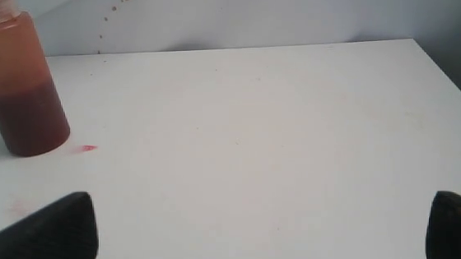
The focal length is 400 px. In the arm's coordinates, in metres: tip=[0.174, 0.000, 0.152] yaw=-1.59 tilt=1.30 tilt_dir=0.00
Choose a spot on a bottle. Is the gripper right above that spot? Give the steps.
Bottle: at (25, 87)
Spot straight below the gripper: below the picture
Error right in the picture ≈ -0.244 m
Error up in the picture ≈ 0.295 m
Picture right, in the arm's axes = (cos(yaw), sin(yaw)) = (cos(-1.59), sin(-1.59)) = (-0.019, -1.000)
Picture up, in the arm's axes = (-sin(yaw), cos(yaw)) = (1.000, -0.019)
Move = error right · picture right + error up · picture up = -0.244 · (-0.019, -1.000) + 0.295 · (1.000, -0.019) = (0.300, 0.238) m
Target = tip + move = (0.174, 0.000) + (0.300, 0.238) = (0.474, 0.238) m
Distance to move = √(0.300² + 0.238²) = 0.383 m
Lined up (within 0.02 m)? 0.383 ≥ 0.02, so no
